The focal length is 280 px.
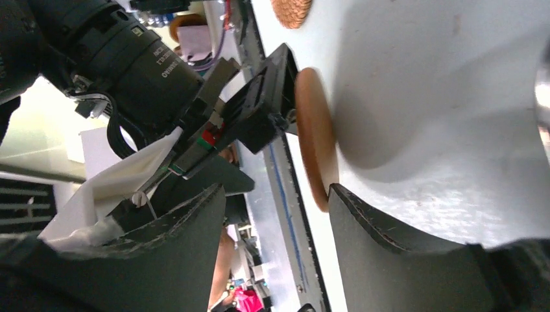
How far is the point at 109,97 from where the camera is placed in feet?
0.453

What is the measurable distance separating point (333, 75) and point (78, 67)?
0.153 m

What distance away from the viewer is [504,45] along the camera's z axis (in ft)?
0.297

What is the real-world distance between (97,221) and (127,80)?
7.6cm

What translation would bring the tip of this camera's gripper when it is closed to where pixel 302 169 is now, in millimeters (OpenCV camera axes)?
(28, -3, 159)

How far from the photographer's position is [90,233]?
8.8cm

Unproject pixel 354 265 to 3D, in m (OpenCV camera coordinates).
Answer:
(0.027, 0.038, 0.099)

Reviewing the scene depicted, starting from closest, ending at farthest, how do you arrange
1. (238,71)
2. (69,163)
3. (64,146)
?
1. (238,71)
2. (64,146)
3. (69,163)

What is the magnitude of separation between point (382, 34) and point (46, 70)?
0.546ft

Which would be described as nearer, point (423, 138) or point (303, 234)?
point (423, 138)

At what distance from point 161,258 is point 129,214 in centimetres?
4.2

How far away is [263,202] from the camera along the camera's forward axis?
22.59 inches

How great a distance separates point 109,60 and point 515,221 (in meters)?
0.184

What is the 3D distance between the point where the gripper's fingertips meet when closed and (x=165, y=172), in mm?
58

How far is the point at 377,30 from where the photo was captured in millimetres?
146

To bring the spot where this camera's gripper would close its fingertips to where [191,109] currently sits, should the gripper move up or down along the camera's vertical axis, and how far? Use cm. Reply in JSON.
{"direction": "up", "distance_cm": 3.9}

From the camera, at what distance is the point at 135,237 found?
0.257ft

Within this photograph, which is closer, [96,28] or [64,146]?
[96,28]

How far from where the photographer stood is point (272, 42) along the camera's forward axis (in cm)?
31.7

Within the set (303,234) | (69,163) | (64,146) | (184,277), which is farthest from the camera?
(69,163)

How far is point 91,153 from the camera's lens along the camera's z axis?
75.50 inches

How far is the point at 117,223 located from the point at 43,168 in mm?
3666

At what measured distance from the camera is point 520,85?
0.290ft

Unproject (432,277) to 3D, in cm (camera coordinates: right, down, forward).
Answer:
(2.9, 2.2, 5.1)

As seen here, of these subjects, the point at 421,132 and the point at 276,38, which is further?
the point at 276,38

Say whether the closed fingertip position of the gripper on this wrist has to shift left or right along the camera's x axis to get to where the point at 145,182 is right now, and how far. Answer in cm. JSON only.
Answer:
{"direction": "left", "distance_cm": 5.4}

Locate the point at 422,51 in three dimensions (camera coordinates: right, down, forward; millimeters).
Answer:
(64, -47, 122)
